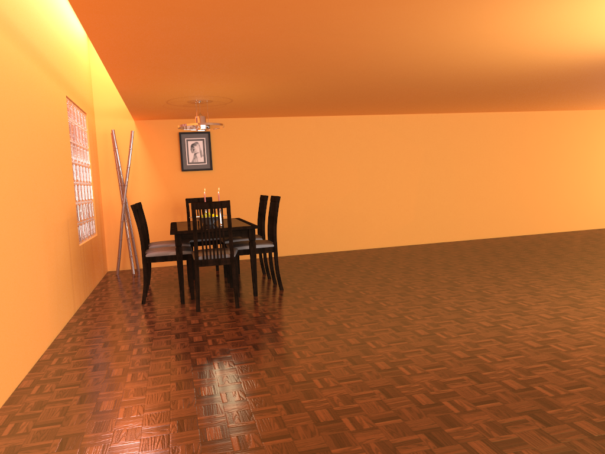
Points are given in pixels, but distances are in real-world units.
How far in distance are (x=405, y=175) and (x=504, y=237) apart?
1.67 meters

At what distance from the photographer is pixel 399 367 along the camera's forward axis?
2.49 metres

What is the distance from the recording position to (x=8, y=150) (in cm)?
265

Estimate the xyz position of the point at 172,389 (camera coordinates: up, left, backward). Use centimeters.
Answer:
(-74, 59, -237)

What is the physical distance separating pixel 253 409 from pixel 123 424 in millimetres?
506

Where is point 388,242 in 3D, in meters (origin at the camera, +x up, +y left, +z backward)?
(-0.21, -1.13, -6.87)

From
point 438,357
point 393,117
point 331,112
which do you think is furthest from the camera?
point 393,117

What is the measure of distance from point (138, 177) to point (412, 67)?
352cm

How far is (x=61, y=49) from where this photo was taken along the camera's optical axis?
4.23 meters

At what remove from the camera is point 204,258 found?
385cm

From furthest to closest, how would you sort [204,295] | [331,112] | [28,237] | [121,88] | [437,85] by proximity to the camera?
[331,112] > [437,85] > [204,295] > [121,88] > [28,237]

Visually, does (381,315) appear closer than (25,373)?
No

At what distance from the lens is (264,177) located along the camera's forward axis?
21.1 feet

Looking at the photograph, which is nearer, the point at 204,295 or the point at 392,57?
the point at 392,57

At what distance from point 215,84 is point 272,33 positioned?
4.65ft

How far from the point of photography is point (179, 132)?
6.11 meters

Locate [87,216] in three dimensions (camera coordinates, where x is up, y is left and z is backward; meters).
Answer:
(0.10, 2.06, -5.01)

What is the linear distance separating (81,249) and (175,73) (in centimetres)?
178

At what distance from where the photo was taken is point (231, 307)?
393cm

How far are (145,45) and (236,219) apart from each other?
7.82ft

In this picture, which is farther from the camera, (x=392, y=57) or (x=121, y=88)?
(x=121, y=88)

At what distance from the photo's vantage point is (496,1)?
2.51 m

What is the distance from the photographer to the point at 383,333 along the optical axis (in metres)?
3.05
